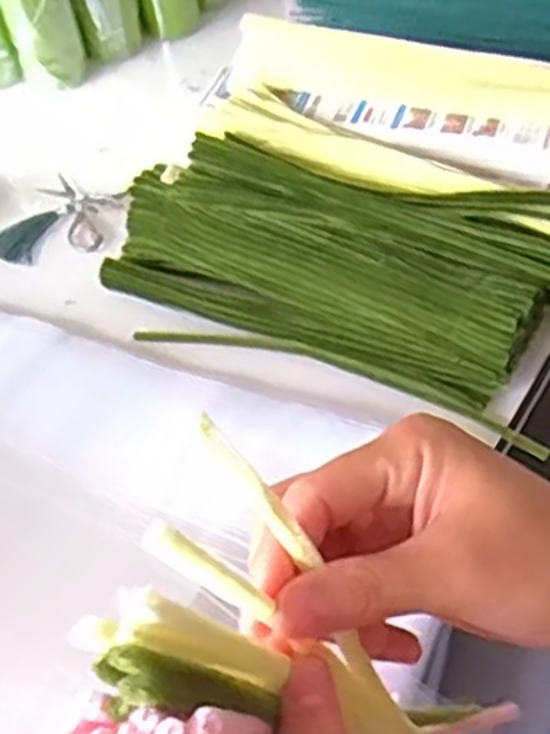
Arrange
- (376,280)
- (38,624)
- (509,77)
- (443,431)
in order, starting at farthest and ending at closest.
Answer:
(509,77) > (376,280) > (38,624) > (443,431)

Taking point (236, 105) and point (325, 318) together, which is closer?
point (325, 318)

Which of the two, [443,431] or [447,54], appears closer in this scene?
[443,431]

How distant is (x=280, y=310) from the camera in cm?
64.8

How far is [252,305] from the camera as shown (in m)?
0.658

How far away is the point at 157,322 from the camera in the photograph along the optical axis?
68.2 centimetres

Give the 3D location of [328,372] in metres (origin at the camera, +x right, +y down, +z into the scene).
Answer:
(0.036, 0.003, 0.629)

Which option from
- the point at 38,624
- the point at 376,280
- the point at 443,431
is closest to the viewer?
the point at 443,431

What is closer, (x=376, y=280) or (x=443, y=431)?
(x=443, y=431)

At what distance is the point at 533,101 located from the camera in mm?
687

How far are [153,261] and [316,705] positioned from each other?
486 millimetres

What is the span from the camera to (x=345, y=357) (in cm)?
62.7

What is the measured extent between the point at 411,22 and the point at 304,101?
0.738 feet

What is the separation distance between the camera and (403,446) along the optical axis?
0.269m

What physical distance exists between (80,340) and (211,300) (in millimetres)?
94

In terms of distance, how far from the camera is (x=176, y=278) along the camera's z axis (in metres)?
0.684

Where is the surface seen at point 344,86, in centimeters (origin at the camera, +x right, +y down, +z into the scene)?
(5.6, -22.3, 74.8)

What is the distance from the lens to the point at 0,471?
23.43 inches

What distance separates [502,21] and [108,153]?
39.8cm

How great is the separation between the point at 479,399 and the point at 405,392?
0.048 metres

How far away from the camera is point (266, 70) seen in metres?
0.764

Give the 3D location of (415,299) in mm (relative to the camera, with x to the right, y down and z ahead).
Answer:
(90, -43, 598)

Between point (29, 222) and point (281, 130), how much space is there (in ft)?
0.716
